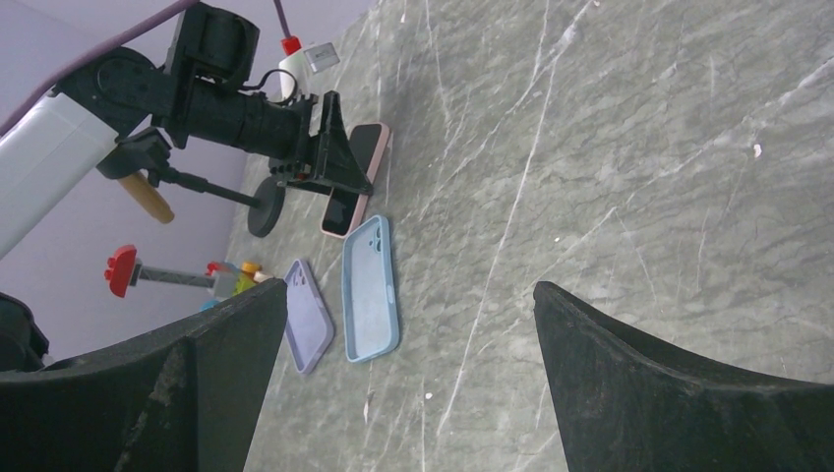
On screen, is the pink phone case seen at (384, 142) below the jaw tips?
No
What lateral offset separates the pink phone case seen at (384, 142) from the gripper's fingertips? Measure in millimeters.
Left 46 mm
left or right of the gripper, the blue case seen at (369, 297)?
Left
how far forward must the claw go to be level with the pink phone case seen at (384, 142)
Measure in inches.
Approx. 13.5 in
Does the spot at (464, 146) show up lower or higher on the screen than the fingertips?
Higher
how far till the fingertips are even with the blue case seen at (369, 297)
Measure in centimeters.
Approx. 16.2 cm
